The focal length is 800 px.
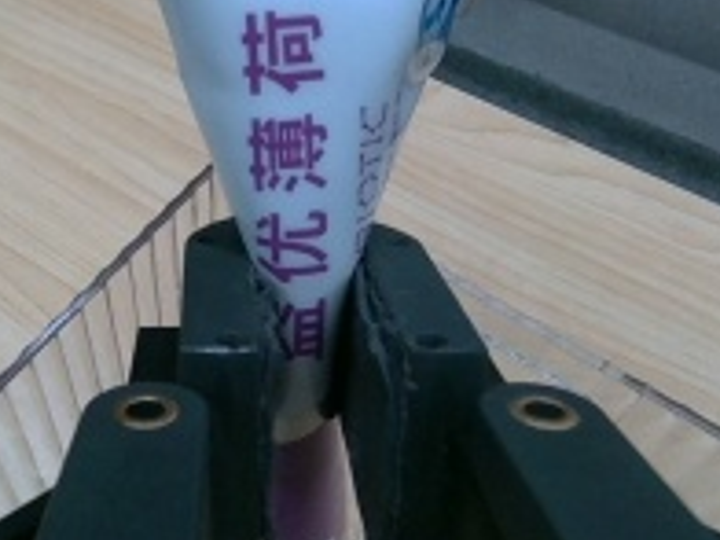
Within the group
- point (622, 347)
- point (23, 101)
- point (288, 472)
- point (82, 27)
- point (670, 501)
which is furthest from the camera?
point (82, 27)

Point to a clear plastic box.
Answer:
[56,328]

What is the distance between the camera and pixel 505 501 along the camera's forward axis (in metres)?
0.070

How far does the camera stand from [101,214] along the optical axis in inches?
11.02

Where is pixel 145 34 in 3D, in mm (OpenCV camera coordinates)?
(-96, -106, 345)

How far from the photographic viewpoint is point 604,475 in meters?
0.068

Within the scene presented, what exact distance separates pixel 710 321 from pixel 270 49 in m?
0.256

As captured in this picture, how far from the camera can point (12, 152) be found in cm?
29.0

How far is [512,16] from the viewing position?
1.415m

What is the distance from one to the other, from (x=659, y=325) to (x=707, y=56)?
126.7cm

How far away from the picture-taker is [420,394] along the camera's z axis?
0.079 metres

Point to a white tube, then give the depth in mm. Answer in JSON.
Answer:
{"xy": [314, 71], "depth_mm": 80}

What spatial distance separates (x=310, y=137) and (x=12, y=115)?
261 mm

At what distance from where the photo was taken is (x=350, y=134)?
85 mm

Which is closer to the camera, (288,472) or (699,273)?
(288,472)

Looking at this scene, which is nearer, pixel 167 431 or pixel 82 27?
pixel 167 431

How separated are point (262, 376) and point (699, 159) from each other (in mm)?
1286

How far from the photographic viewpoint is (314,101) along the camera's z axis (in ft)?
0.269

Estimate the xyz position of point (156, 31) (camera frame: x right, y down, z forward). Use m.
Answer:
(-0.092, -0.108, 0.347)
